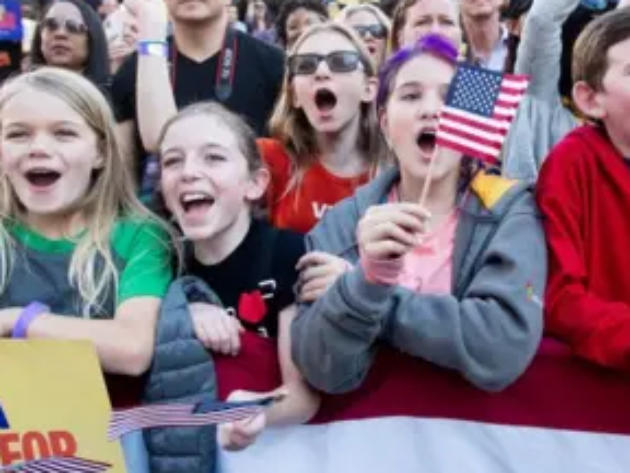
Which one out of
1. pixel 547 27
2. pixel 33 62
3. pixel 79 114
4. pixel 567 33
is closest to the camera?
pixel 79 114

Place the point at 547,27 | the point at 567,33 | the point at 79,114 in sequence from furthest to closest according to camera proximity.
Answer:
the point at 567,33 > the point at 547,27 > the point at 79,114

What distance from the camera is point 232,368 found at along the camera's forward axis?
6.91 feet

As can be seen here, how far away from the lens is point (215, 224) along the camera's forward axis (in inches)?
94.2

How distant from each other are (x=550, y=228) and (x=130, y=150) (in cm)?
190

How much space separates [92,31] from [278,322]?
10.1ft

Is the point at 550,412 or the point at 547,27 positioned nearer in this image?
the point at 550,412

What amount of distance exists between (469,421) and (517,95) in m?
0.79

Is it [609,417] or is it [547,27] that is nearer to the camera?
[609,417]

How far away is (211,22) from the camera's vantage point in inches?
152

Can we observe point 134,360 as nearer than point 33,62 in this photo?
Yes

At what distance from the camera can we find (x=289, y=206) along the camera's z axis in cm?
302

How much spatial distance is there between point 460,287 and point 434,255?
0.15 metres

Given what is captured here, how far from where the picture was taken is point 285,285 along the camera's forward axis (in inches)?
91.4

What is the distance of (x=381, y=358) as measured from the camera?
79.7 inches

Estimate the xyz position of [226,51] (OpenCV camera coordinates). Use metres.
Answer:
(-0.39, -0.83, 3.84)

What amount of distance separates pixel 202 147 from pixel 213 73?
150cm

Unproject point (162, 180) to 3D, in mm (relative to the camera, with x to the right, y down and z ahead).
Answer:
(-425, -161, 2498)

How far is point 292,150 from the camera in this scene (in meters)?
3.18

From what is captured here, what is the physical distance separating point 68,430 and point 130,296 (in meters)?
0.34

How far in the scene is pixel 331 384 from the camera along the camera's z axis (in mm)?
1916

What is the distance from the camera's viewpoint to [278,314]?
2278 mm

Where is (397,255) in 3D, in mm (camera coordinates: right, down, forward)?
(166, 37, 1691)
